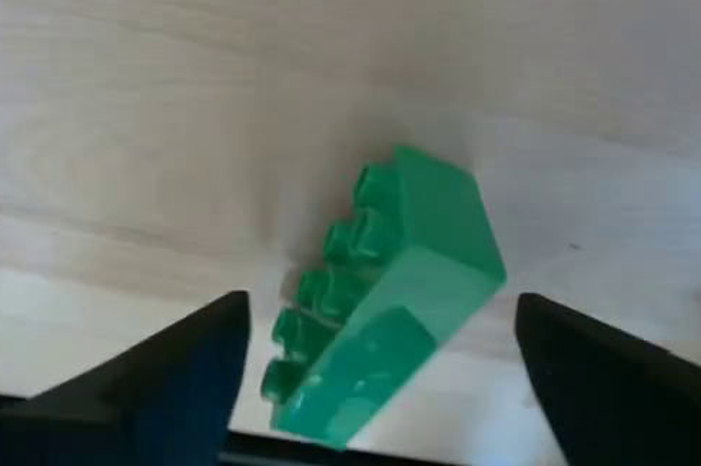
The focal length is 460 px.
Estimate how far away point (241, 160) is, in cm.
10.6
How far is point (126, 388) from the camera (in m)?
0.062
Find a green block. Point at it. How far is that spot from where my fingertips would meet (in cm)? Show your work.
Where the fingertips would meet: at (388, 308), depth ≈ 10.9 cm
Green block: at (411, 273), depth ≈ 7.7 cm
Ahead = object depth − fingertip depth = 7.7 − 10.9 = -3.2 cm
Right of the fingertips ≈ 0.1 cm
Down from the fingertips ≈ -1.1 cm
Straight-line distance = √(ahead² + right² + down²) = √((-3.2)² + 0.1² + (-1.1)²) = 3.4 cm
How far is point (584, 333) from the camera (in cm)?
8.0
